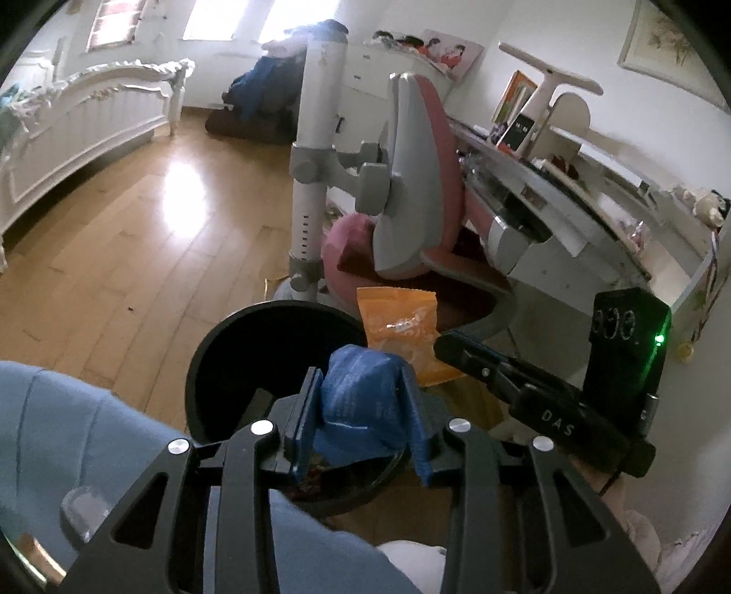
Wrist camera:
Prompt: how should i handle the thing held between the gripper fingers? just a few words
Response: grip lightly, release over the bin

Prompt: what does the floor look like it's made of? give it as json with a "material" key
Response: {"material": "wood"}

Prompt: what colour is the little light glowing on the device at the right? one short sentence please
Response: the little light is green.

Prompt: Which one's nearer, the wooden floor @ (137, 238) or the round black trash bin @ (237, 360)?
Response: The round black trash bin.

